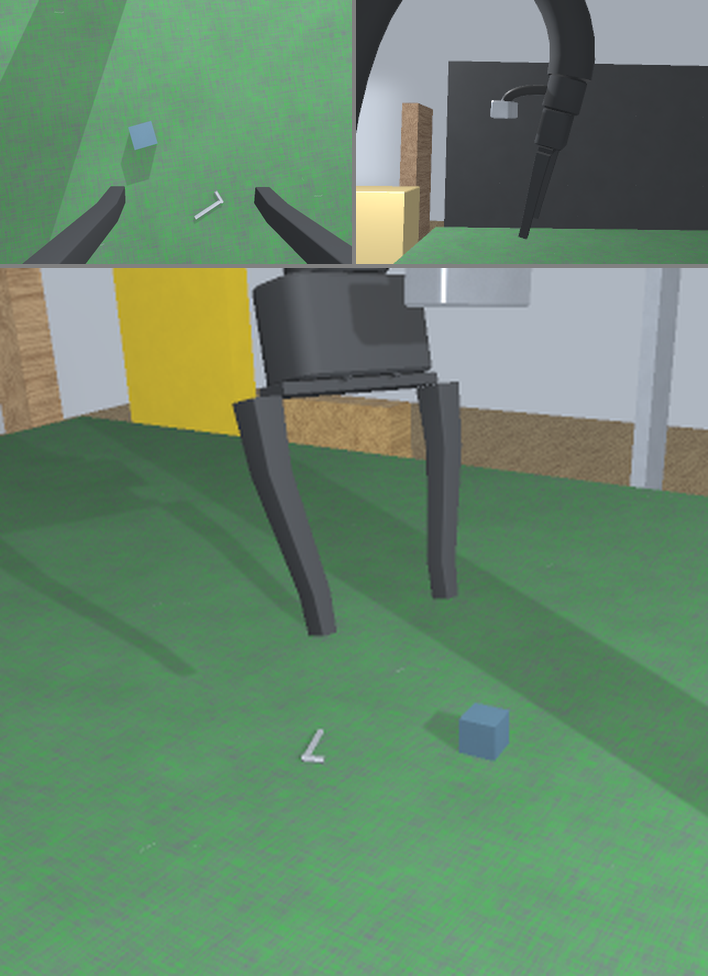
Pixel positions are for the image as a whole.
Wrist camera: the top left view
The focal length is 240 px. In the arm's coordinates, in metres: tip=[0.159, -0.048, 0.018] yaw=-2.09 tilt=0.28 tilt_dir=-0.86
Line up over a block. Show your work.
Block: pixel (142, 135)
Where the gripper would land: (177, 177)
Offset right in the picture ≈ -0.033 m
Offset up in the picture ≈ 0.039 m
Picture right, in the arm's axes = (cos(yaw), sin(yaw)) = (cos(-2.09), sin(-2.09)) = (-0.496, -0.868)
Picture up, in the arm's axes = (-sin(yaw), cos(yaw)) = (0.868, -0.496)
Move = offset right * picture right + offset up * picture up = -0.033 * (-0.496, -0.868) + 0.039 * (0.868, -0.496) = (0.050, 0.009) m
Target = tip + move = (0.159, -0.048) + (0.050, 0.009) = (0.209, -0.039) m
Length of the move = sqrt(0.050^2 + 0.009^2) = 0.051 m
Lined up before moving (within 0.02 m)? 0.051 >= 0.02, so no
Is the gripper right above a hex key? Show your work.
Hex key: pixel (211, 206)
Where the gripper would land: (177, 177)
Offset right in the picture ≈ 0.033 m
Offset up in the picture ≈ -0.028 m
Picture right, in the arm's axes = (cos(yaw), sin(yaw)) = (cos(-2.09), sin(-2.09)) = (-0.496, -0.868)
Picture up, in the arm's axes = (-sin(yaw), cos(yaw)) = (0.868, -0.496)
Move = offset right * picture right + offset up * picture up = 0.033 * (-0.496, -0.868) + (-0.028) * (0.868, -0.496) = (-0.041, -0.015) m
Target = tip + move = (0.159, -0.048) + (-0.041, -0.015) = (0.118, -0.063) m
Length of the move = sqrt((-0.041)^2 + (-0.015)^2) = 0.044 m
Lined up (within 0.02 m)? 0.044 >= 0.02, so no
